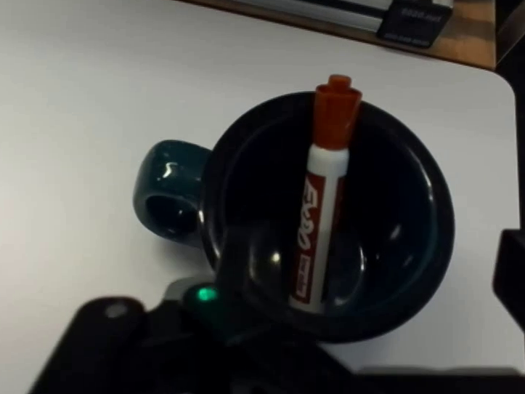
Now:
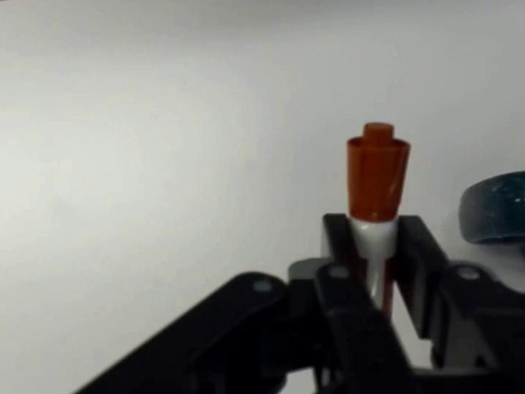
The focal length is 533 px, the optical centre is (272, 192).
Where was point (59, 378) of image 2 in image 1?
out of view
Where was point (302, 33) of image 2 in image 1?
[98, 51]
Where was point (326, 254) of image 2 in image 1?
on the gripper
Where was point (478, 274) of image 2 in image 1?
on the gripper
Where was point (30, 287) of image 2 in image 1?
out of view
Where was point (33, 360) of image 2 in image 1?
out of view
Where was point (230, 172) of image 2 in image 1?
out of view
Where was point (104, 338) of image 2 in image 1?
out of view
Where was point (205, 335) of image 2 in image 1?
on the gripper
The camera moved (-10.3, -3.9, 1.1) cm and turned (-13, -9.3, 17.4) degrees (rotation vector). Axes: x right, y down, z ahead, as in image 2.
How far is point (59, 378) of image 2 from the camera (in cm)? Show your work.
Match in image 1: out of view, so can't triangulate
Estimated depth ~ 28.3 cm
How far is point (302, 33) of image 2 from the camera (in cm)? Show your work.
Match in image 1: (98, 51)
Lens distortion: small
With the camera's turn undone = (98, 51) rotated by (13, 9.3, -17.4) degrees = (126, -27)
Shift in x = 126 - 302 = -176 px
Pixels from centre = 126 - 272 = -146 px
Depth = (focal length * move right - pixels from centre * move ahead) / shift = (533 * (-10.3) - (-146) * 1.1) / (-176) = (-5489.9 - (-160.6)) / (-176) = -5329.3 / (-176) = 30.3 cm
